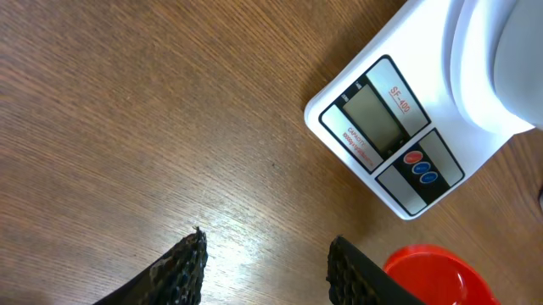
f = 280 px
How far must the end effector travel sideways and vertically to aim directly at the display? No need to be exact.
right: 6 cm and up: 2 cm
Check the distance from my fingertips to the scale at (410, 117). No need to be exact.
approx. 14 cm
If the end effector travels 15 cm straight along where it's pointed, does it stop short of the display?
no
